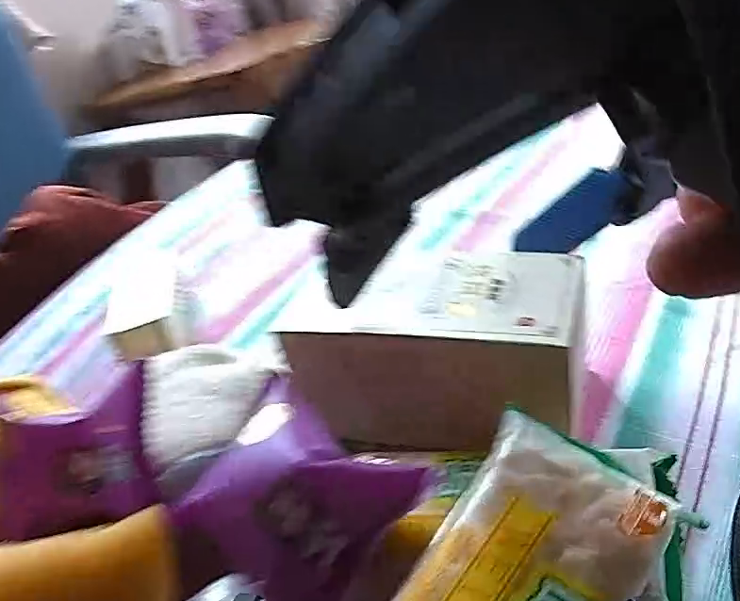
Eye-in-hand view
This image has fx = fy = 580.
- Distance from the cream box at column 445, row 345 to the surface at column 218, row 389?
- ~79 millimetres
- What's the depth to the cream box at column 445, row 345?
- ~172 millimetres
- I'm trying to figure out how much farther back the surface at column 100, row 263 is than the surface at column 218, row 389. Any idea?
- ~213 millimetres
